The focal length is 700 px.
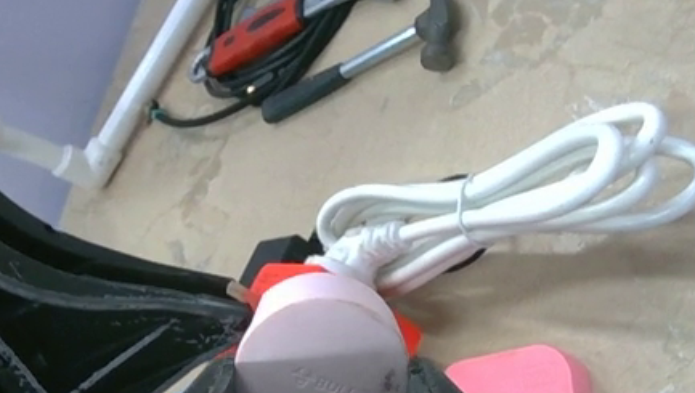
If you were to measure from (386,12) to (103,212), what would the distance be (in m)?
0.37

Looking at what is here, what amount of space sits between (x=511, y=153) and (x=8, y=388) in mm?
240

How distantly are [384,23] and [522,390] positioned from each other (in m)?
0.27

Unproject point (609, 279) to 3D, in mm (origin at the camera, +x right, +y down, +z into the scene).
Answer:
(106, 34, 282)

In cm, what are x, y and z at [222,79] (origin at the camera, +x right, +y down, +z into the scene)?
(-9.8, -9.1, 55.2)

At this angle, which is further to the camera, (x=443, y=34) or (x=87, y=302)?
(x=443, y=34)

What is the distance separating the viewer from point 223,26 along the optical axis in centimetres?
58.8

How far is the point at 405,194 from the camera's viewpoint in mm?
287

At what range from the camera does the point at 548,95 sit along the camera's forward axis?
0.34m

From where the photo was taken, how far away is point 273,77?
506 mm

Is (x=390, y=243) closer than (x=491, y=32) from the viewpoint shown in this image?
Yes

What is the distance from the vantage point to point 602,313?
27.8 cm

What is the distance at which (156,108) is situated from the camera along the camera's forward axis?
64.4cm

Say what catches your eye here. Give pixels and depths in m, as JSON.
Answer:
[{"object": "round pink plug", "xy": [318, 358], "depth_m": 0.137}]

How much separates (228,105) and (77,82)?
0.32 metres

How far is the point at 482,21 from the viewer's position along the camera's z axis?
390 millimetres

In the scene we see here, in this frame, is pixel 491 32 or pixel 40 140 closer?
pixel 491 32

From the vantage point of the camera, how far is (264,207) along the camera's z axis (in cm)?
47.6
